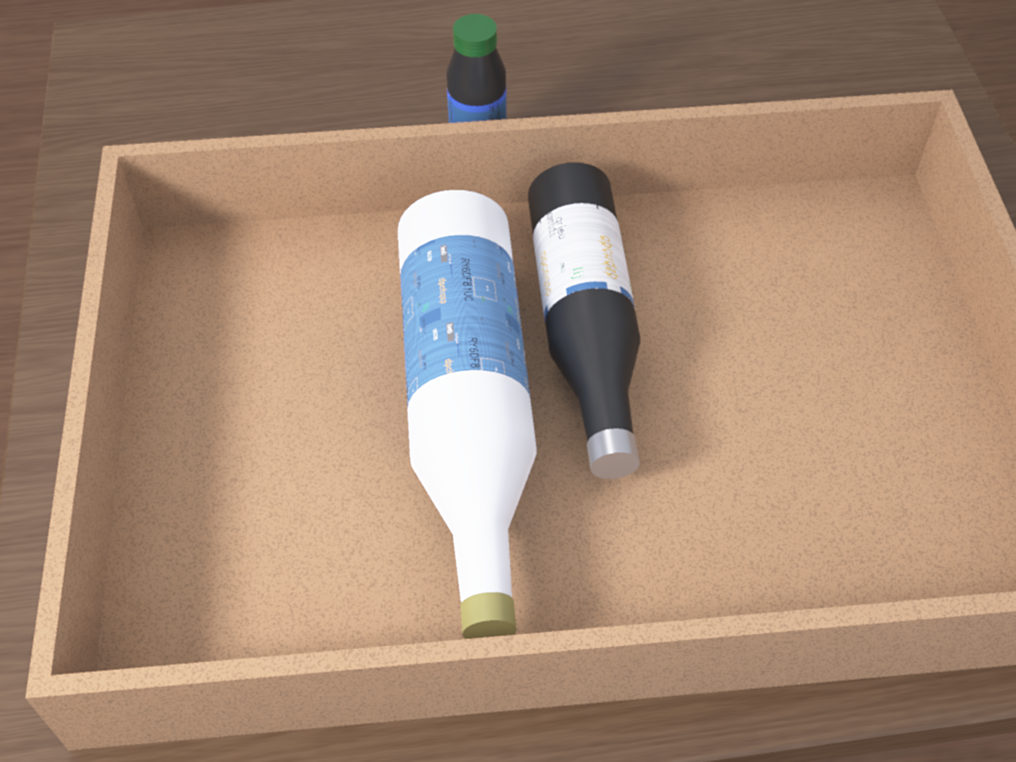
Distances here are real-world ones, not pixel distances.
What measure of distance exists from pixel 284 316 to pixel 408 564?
0.215 m

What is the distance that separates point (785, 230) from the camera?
91.3 centimetres

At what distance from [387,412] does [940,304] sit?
0.391m

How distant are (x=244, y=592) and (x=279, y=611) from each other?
0.025 metres

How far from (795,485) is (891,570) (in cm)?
7.7

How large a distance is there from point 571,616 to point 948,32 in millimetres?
628

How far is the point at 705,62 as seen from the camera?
1.028m

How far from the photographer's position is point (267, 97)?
1004mm

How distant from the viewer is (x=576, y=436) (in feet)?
2.651

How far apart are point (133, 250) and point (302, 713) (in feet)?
1.221

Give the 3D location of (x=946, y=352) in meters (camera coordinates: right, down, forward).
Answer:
(0.296, -0.019, 0.847)

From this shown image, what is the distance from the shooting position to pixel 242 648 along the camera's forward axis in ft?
2.371

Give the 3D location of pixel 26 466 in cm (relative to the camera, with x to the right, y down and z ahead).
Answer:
(-30.8, 5.5, 80.0)

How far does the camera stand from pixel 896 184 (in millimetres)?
940

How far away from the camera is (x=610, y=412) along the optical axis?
30.10 inches

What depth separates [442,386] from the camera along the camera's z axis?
29.23 inches

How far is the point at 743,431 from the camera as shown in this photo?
2.657ft

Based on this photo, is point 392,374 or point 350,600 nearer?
point 350,600

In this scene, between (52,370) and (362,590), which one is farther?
(52,370)

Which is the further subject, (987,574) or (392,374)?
(392,374)

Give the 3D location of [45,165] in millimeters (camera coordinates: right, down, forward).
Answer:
(-355, -166, 960)
